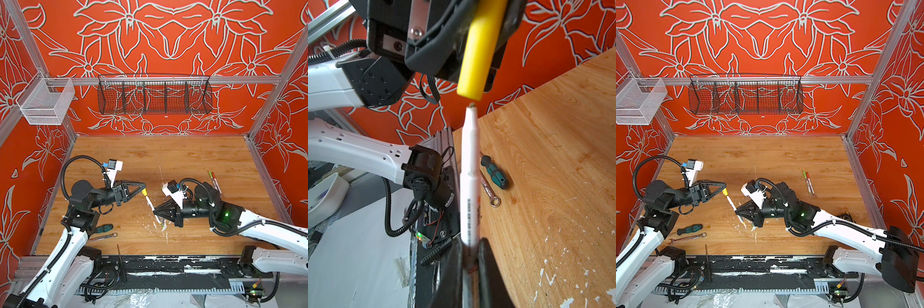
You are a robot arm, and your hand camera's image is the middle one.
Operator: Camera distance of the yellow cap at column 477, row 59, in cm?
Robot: 6.5cm
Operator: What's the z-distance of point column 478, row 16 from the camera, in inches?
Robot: 2.4in
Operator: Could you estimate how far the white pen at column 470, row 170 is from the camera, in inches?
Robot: 3.2in
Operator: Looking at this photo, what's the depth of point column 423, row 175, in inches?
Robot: 13.5in
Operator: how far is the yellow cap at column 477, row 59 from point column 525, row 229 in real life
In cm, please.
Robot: 32.1cm
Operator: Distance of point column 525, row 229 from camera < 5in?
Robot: no
